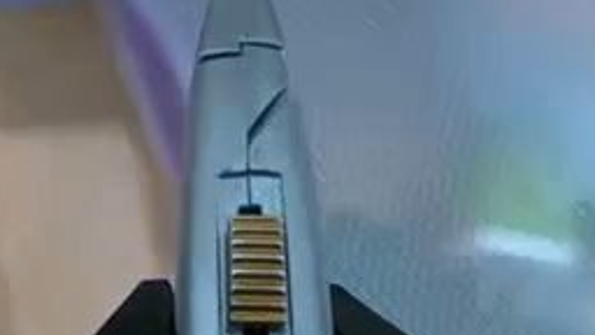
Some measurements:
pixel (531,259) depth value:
24.9 centimetres
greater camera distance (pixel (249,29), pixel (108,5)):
Pixel (108,5)
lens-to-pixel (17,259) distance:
25.2 centimetres
